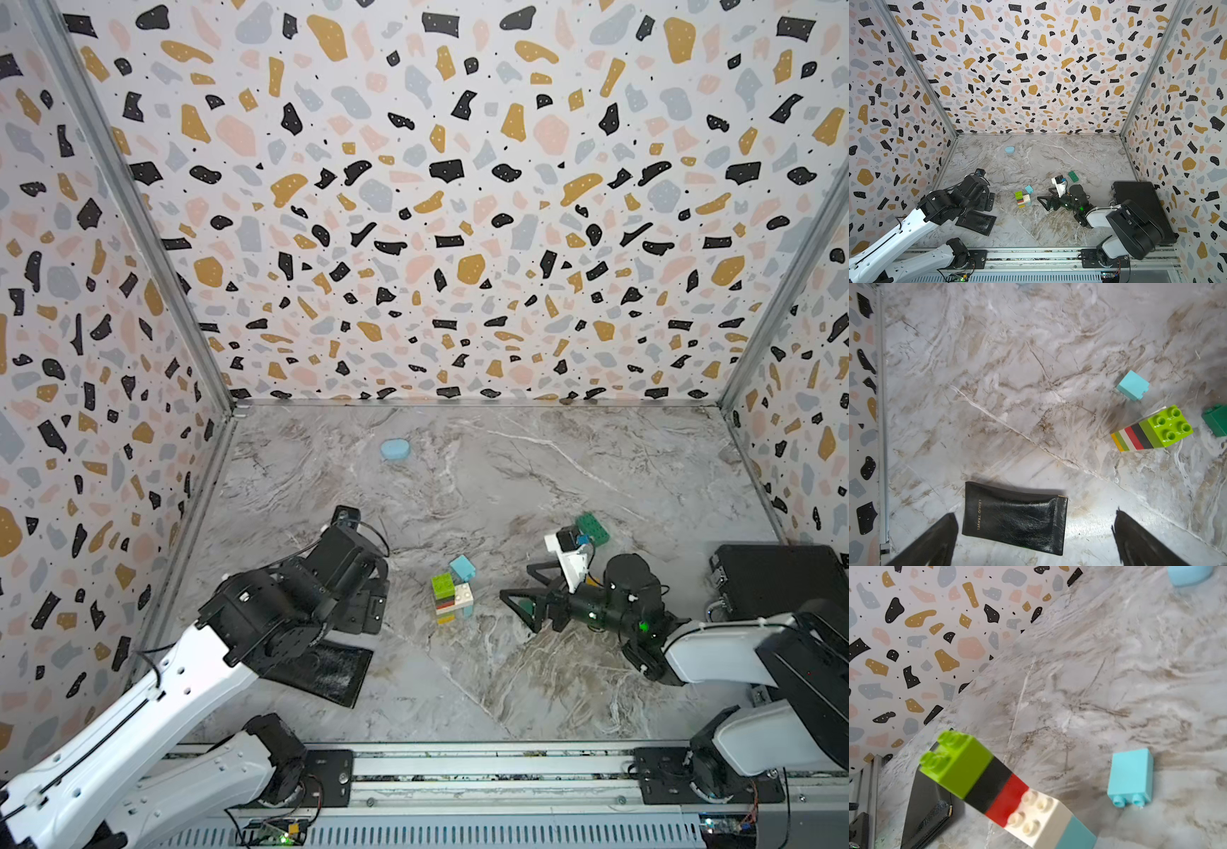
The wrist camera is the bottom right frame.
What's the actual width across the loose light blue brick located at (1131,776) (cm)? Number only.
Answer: 3.4
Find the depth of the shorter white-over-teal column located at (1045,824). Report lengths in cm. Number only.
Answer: 17.1
